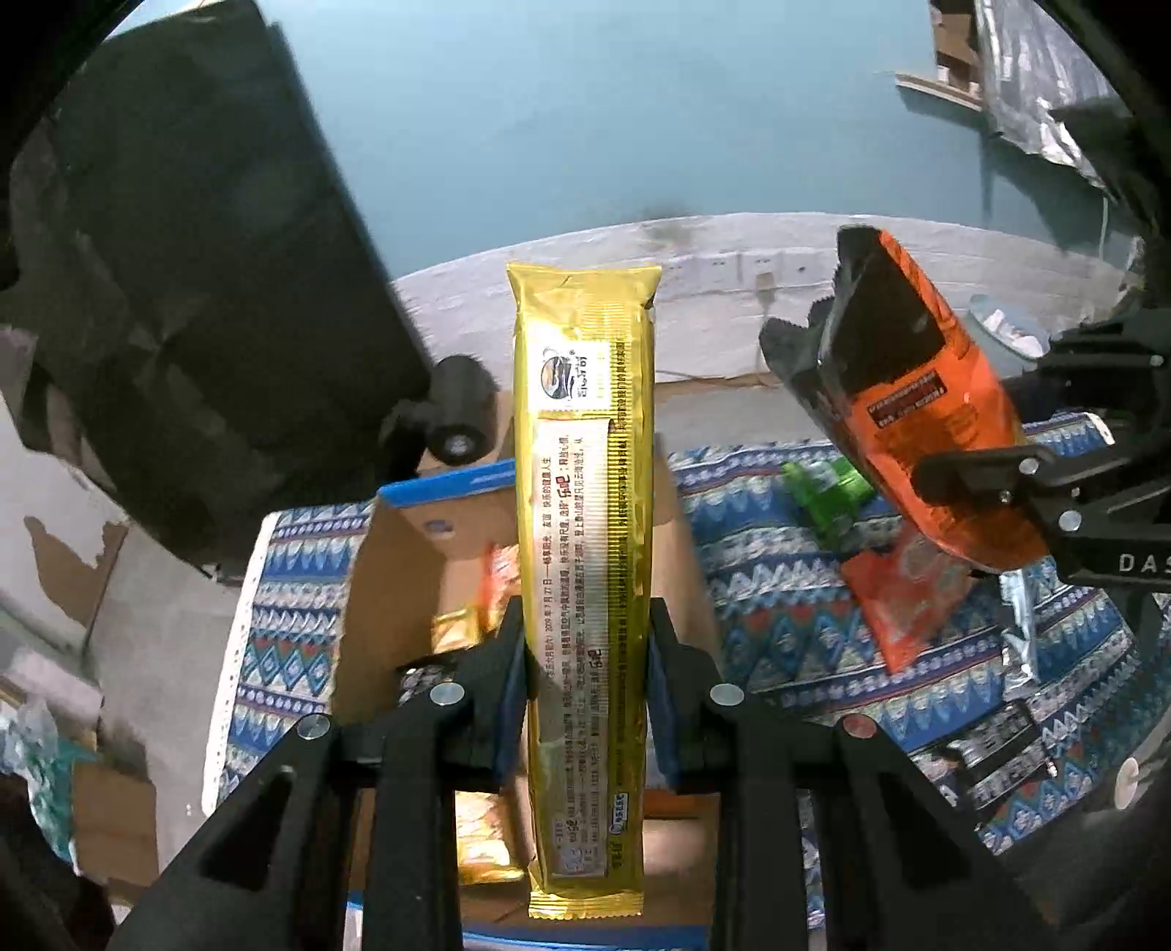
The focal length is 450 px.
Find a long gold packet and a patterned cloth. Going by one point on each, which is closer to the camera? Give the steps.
Long gold packet: pixel (583, 384), depth ≈ 9.8 cm
Patterned cloth: pixel (798, 641), depth ≈ 28.4 cm
Comparison: 9.8 < 28.4
Closer to the camera: long gold packet
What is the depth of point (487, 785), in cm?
6.5
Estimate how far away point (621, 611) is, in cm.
9.9
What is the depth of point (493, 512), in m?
0.358
